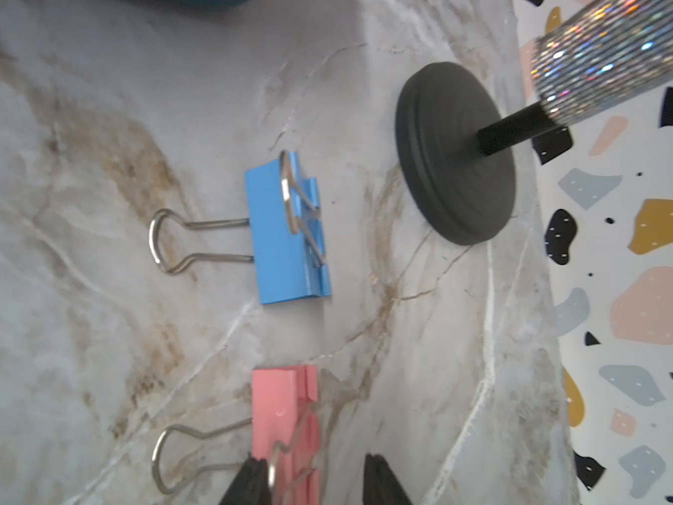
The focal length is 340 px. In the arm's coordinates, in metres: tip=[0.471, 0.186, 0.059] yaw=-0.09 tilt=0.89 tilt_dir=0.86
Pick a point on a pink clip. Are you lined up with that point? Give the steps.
Pink clip: at (285, 404)
Going straight down, the gripper lands at: (284, 457)
Error right in the picture ~ 0.001 m
Error up in the picture ~ 0.015 m
Picture right, in the arm's axes = (cos(yaw), sin(yaw)) = (cos(-0.09), sin(-0.09)) = (0.996, -0.090)
Picture up, in the arm's axes = (-sin(yaw), cos(yaw)) = (0.090, 0.996)
Move = error right * picture right + error up * picture up = 0.001 * (0.996, -0.090) + 0.015 * (0.090, 0.996) = (0.002, 0.015) m
Goal = tip + move = (0.471, 0.186) + (0.002, 0.015) = (0.473, 0.201) m
Distance to move = sqrt(0.002**2 + 0.015**2) = 0.015 m
Lined up (within 0.02 m)? 0.015 < 0.02, so yes
